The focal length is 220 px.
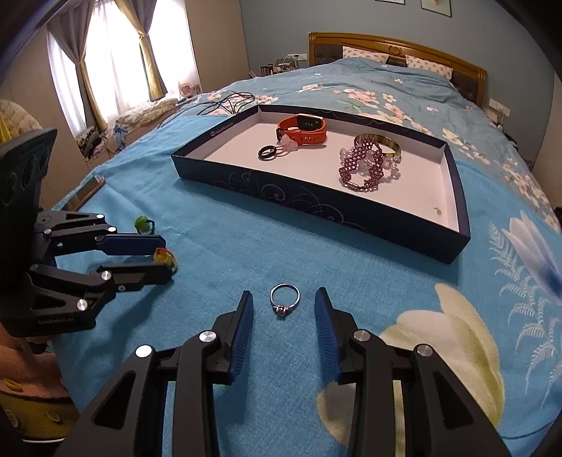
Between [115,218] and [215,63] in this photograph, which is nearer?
[115,218]

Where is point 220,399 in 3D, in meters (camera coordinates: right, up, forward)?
(-0.034, -0.086, 0.093)

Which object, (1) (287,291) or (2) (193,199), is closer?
(1) (287,291)

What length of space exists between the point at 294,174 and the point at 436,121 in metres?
0.827

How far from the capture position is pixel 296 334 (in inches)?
4.55

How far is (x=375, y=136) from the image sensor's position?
0.248 metres

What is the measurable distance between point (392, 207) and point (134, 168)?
367 millimetres

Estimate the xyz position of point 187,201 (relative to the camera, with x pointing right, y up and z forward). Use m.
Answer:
(-0.096, 0.043, 0.202)

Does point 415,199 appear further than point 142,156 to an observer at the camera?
No

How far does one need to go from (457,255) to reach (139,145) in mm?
530

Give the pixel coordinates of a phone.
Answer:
(86,191)

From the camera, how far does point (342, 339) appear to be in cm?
7.8

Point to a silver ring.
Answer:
(284, 299)

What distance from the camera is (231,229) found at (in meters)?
0.172

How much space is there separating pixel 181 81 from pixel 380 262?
2864mm

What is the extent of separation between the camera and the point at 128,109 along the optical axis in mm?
1559

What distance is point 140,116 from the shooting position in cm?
146.4

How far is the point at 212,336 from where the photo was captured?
0.077 meters

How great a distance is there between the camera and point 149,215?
196mm
